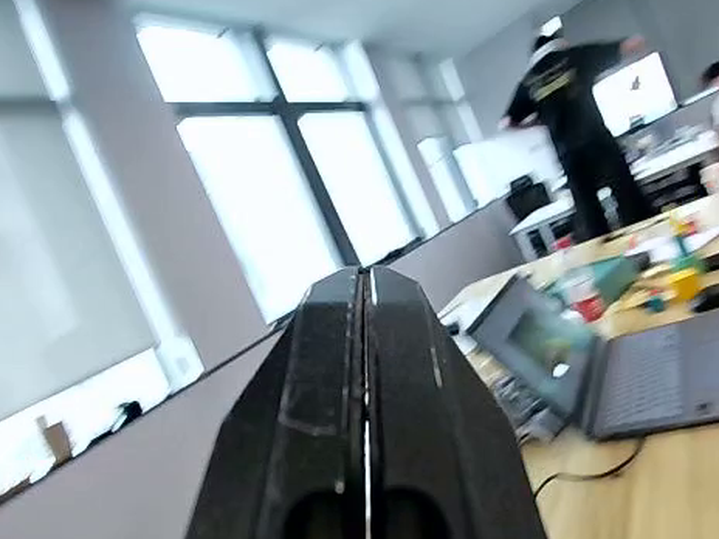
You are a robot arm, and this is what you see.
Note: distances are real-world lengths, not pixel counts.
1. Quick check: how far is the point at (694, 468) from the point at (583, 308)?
18.8 in
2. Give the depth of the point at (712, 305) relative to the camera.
32.0 in
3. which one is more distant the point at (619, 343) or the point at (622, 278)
the point at (622, 278)
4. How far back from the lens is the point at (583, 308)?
38.2 in
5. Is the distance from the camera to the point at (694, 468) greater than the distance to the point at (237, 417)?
yes
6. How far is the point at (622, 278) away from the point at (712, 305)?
9.8 in
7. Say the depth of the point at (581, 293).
38.5 in
